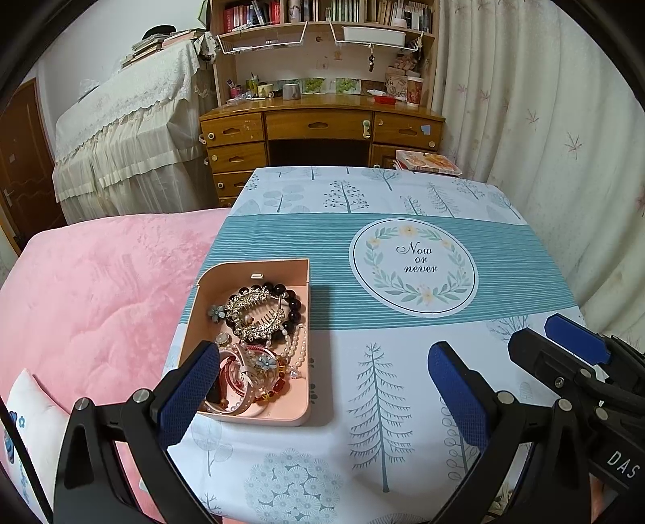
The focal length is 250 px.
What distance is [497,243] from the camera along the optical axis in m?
0.380

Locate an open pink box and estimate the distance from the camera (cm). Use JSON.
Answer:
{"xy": [262, 419], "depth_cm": 17.3}

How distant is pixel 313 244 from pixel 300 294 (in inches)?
3.99

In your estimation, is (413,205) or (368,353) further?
(413,205)

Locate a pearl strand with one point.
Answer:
(297, 348)

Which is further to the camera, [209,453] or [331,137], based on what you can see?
[331,137]

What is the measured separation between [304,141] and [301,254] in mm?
934

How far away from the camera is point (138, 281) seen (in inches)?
19.56

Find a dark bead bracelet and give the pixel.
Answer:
(288, 300)

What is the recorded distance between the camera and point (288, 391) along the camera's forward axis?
0.751ft

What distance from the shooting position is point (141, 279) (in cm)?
50.2

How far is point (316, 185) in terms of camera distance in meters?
0.504

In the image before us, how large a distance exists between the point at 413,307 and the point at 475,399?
23.9cm

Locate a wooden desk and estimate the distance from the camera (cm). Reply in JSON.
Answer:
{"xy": [318, 125], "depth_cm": 98.7}

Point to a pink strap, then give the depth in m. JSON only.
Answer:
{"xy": [248, 396], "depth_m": 0.203}

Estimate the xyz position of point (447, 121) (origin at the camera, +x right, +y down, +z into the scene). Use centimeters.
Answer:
(60.8, -73.2, 91.1)

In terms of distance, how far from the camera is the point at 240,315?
0.931ft

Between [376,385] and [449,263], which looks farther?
[449,263]

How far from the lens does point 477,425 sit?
0.198 ft

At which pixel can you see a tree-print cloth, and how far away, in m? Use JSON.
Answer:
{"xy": [379, 387], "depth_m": 0.231}

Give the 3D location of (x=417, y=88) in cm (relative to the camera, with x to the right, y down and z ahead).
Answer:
(49.7, -95.2, 94.0)

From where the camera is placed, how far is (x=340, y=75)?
3.867 ft

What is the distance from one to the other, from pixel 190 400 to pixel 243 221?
1.261 feet
